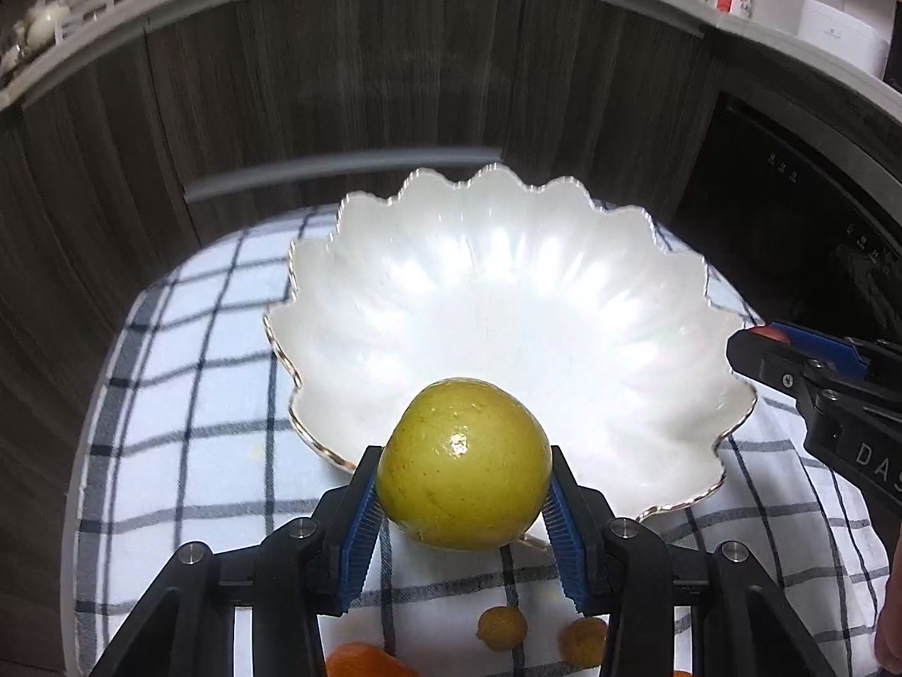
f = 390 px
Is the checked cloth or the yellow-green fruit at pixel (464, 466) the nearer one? yellow-green fruit
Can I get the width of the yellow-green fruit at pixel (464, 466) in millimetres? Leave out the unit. 41
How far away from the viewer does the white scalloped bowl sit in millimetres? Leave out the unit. 292
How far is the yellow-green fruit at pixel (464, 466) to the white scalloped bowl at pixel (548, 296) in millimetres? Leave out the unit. 230
